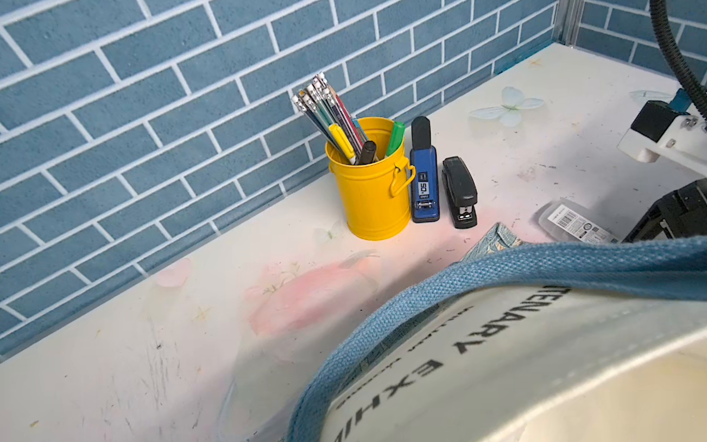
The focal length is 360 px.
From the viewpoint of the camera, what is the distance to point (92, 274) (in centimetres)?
53.0

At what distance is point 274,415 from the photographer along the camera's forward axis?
365 mm

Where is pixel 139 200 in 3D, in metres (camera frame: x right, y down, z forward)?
(-0.293, -0.024, 0.515)

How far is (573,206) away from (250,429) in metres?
0.461

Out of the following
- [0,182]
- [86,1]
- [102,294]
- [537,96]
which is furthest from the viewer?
[537,96]

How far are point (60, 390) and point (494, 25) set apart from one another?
2.751 ft

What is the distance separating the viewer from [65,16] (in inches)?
15.52

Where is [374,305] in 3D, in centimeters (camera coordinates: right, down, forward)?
(2.6, 9.6, 42.6)

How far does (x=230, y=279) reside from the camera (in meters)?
0.503

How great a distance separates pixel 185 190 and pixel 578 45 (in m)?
0.781

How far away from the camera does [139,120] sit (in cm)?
47.0

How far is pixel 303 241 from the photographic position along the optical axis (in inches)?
20.54

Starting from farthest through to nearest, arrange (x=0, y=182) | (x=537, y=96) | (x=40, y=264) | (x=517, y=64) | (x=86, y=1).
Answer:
(x=517, y=64), (x=537, y=96), (x=40, y=264), (x=0, y=182), (x=86, y=1)

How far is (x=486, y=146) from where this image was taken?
1.911 feet

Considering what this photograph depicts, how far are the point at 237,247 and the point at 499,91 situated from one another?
525 millimetres

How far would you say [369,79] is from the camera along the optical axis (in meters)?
0.599

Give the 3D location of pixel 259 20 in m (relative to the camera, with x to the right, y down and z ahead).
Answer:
(-0.117, -0.231, 0.480)

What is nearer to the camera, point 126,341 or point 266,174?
point 126,341

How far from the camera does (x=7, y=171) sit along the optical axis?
42.9 centimetres

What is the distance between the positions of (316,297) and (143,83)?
12.40 inches

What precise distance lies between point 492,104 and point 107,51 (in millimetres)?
567

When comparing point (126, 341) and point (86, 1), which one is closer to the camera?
point (86, 1)

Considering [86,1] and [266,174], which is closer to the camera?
[86,1]
